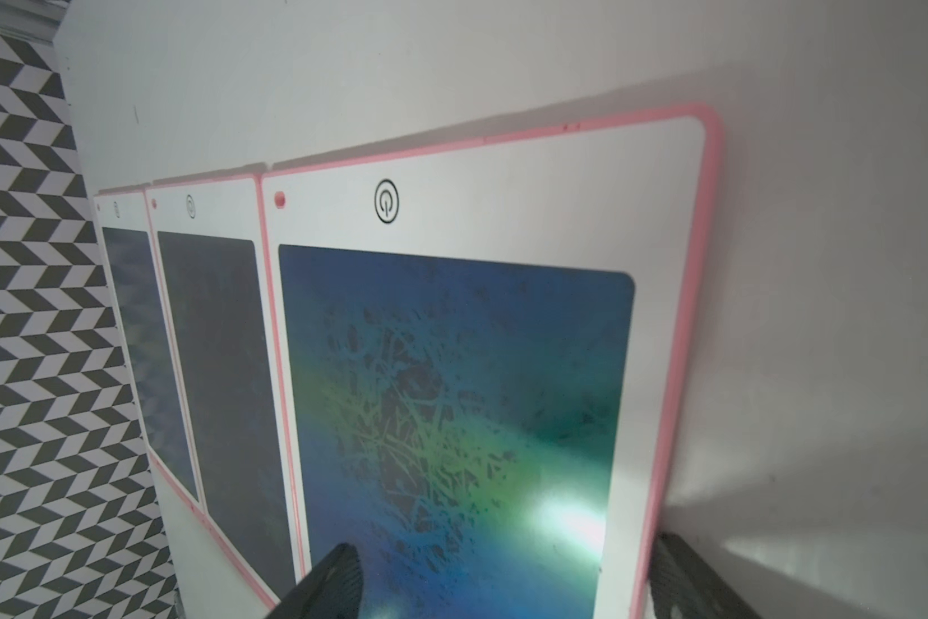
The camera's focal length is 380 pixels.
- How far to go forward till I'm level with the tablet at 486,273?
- 4.0 centimeters.
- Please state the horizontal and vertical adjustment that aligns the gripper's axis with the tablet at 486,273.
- 0.5 centimeters right, then 5.6 centimeters up.
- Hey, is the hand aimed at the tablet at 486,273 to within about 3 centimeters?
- Nope.
